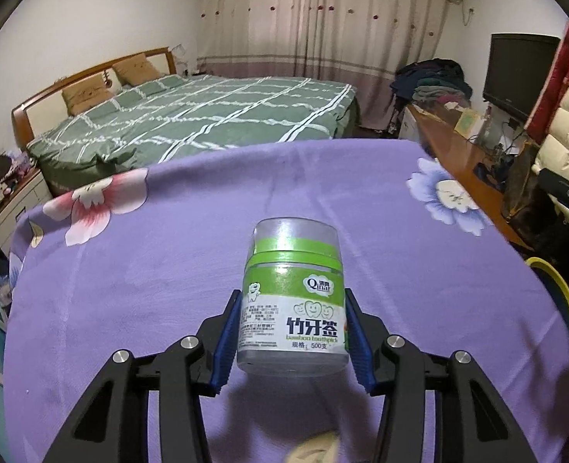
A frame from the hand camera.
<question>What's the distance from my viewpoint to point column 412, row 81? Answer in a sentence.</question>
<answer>That's 1.618 m.</answer>
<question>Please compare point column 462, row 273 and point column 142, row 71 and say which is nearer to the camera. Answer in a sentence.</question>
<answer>Point column 462, row 273 is closest.</answer>
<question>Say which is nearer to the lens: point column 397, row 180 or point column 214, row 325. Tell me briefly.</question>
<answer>Looks like point column 214, row 325.</answer>
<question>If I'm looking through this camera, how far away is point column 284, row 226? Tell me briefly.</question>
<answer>Roughly 0.113 m from the viewpoint.</answer>
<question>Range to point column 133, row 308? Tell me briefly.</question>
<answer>Depth: 0.144 m.</answer>
